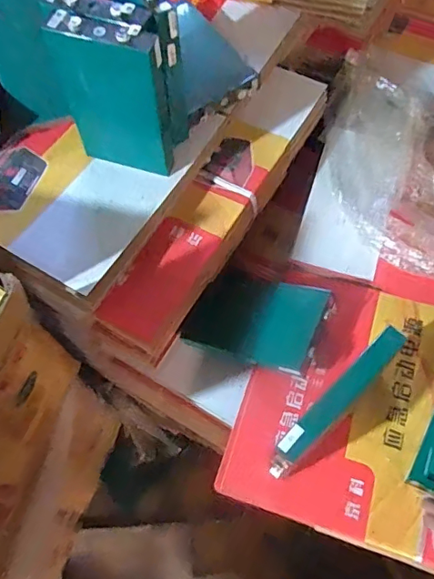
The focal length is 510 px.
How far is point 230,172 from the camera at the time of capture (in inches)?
32.22

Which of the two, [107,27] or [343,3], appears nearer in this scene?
[107,27]

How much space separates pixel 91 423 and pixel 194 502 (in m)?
0.408

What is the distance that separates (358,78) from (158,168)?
43.7 cm

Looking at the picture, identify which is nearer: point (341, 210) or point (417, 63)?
point (341, 210)

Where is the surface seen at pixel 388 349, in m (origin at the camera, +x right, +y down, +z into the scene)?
(0.214, 0.074, 0.631)

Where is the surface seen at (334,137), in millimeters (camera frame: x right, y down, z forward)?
(211, -273, 925)

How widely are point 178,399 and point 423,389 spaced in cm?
45.0

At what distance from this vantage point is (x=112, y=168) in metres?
0.772

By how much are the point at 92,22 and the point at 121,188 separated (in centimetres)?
22.5

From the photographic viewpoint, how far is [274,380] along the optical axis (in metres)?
0.750

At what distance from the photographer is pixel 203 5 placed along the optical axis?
910 mm

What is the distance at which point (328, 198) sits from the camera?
865mm

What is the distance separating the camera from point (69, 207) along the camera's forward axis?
730mm

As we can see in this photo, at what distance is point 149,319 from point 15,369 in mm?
187

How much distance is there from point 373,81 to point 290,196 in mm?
249

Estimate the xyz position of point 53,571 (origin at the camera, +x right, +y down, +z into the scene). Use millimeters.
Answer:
(-332, 571, 1005)

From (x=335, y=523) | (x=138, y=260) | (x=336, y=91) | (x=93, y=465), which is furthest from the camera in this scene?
(x=93, y=465)

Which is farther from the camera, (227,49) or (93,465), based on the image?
(93,465)

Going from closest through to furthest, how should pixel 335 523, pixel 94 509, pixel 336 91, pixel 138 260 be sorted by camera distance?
pixel 335 523, pixel 138 260, pixel 336 91, pixel 94 509

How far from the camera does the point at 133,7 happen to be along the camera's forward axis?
597mm

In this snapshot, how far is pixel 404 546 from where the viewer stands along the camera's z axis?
2.104ft

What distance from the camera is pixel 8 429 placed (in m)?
0.657
